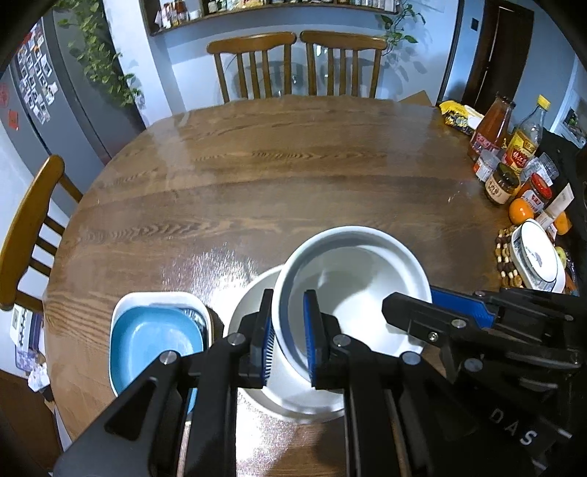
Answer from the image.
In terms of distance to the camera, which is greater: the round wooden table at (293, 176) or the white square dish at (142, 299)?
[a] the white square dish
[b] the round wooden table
b
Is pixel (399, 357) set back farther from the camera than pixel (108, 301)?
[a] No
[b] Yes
a
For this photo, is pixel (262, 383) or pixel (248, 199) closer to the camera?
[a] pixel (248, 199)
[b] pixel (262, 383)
b
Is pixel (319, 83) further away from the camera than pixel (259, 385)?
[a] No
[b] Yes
b
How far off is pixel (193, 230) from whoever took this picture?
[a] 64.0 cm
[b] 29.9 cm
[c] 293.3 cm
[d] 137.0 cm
b
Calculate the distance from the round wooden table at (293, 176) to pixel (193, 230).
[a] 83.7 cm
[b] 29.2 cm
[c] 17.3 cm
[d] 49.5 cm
c
